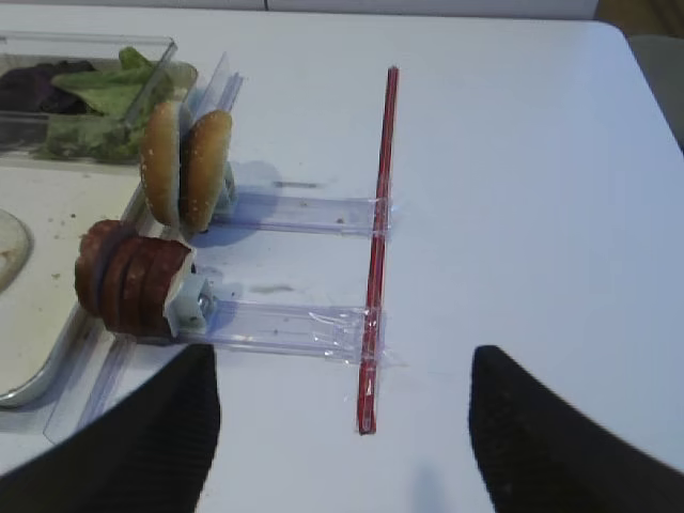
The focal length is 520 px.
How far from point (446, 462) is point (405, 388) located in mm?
49

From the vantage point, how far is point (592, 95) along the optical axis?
534 mm

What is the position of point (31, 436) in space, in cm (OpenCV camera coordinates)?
(-18.9, 11.8, 31.7)

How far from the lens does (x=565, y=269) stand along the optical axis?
39.1 centimetres

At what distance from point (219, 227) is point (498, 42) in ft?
1.302

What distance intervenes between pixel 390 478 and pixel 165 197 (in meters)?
0.227

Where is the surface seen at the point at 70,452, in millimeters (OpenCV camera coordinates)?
(-39, 30, 75)

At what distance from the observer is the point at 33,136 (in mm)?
477

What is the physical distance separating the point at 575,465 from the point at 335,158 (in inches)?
16.60

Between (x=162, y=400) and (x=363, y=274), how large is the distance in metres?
0.305

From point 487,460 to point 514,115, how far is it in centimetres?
46.2

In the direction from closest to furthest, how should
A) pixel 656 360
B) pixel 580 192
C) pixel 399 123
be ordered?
1. pixel 656 360
2. pixel 580 192
3. pixel 399 123

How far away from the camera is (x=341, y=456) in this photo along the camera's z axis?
30.6 centimetres

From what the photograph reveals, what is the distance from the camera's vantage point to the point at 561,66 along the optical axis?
0.570m

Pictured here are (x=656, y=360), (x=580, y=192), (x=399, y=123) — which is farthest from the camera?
(x=399, y=123)

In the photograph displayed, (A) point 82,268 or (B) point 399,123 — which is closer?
(A) point 82,268

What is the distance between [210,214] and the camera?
373 millimetres

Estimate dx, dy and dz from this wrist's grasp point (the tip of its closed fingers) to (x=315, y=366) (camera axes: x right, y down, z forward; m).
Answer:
(-0.019, 0.050, 0.224)

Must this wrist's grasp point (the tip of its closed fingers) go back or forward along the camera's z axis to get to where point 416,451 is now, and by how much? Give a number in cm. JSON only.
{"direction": "forward", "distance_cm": 18.8}

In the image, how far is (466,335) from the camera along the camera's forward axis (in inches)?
14.04

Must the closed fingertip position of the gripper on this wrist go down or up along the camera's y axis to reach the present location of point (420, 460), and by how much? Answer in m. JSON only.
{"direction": "down", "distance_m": 0.094}

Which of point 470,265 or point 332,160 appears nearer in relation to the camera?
point 470,265

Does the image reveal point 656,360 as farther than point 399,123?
No

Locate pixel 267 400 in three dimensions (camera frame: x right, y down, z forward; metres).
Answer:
(-0.049, 0.100, 0.329)

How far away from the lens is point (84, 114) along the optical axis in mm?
490

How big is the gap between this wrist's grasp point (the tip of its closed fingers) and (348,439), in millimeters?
211

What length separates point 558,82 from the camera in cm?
55.0
